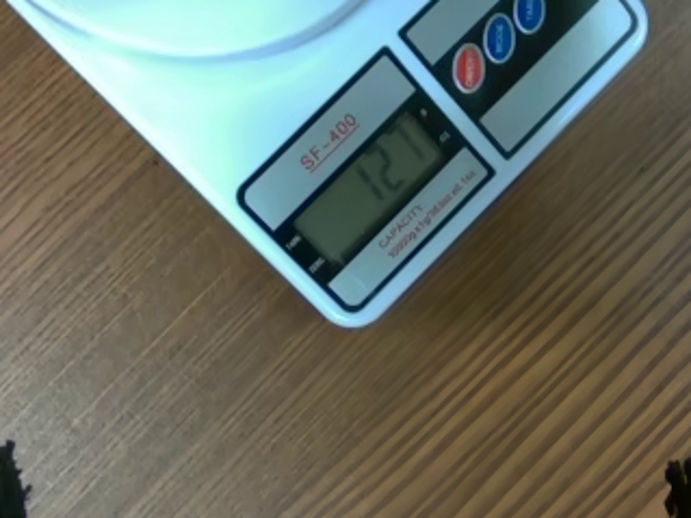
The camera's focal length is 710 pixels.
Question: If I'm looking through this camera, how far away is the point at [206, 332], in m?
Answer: 0.242 metres.

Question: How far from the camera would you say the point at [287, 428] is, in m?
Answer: 0.247 metres.

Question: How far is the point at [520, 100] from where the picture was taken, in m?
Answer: 0.231 metres.

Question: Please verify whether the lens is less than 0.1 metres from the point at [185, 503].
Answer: No.

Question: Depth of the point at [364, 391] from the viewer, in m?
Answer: 0.250 metres.

